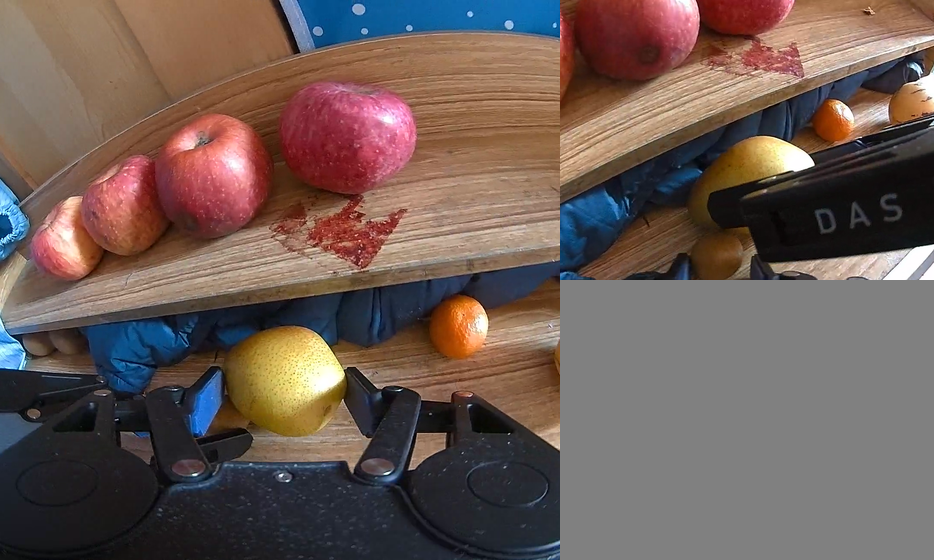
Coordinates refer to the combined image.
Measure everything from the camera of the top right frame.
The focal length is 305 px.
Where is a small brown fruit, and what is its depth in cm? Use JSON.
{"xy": [716, 256], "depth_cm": 15.3}
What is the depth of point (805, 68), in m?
0.17
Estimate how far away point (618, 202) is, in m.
0.15
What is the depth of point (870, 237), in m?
0.07
